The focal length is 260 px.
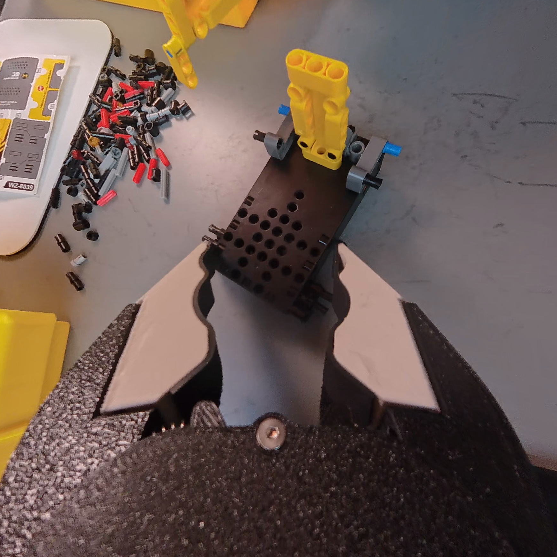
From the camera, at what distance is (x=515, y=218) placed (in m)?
0.140

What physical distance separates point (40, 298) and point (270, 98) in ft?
0.760

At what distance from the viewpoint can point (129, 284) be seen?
0.610ft

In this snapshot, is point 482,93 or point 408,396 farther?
point 482,93

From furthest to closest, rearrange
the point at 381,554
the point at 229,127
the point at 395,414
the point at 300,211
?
1. the point at 229,127
2. the point at 300,211
3. the point at 395,414
4. the point at 381,554

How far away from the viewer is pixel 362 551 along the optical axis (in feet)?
0.130

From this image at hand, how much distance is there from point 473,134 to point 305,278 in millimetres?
133

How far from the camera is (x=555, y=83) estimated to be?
0.473 feet

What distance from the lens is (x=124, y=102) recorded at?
21.1 cm

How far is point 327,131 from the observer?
117mm

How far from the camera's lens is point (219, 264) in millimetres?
148

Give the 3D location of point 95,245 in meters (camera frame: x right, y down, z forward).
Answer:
(-0.141, -0.025, 0.197)

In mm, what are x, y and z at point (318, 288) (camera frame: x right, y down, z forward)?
(23, 6, 150)

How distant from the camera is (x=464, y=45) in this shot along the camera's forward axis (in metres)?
0.158

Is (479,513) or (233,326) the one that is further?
(233,326)

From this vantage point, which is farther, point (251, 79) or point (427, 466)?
point (251, 79)

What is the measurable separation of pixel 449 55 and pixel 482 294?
15.2 centimetres

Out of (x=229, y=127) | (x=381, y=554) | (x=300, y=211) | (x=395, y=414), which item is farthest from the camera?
(x=229, y=127)

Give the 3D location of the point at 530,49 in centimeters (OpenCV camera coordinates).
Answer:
(15.0, -13.7, 15.0)

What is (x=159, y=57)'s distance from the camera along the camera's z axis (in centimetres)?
21.2

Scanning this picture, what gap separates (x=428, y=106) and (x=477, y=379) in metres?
0.167

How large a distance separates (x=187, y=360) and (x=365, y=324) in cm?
5.5

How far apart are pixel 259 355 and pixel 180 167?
0.489 feet
